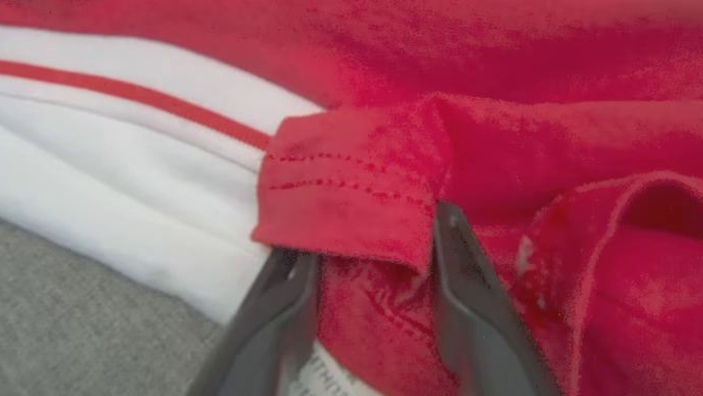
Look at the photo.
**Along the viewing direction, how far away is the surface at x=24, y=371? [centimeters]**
11 cm.

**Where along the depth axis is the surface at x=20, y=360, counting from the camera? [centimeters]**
11 cm.

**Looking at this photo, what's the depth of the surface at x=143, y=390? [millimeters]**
108 mm.

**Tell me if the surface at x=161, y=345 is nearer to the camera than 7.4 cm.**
Nope.

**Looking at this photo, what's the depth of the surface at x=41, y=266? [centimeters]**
12 cm.

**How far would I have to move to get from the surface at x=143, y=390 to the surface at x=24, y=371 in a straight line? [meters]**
0.03 m.

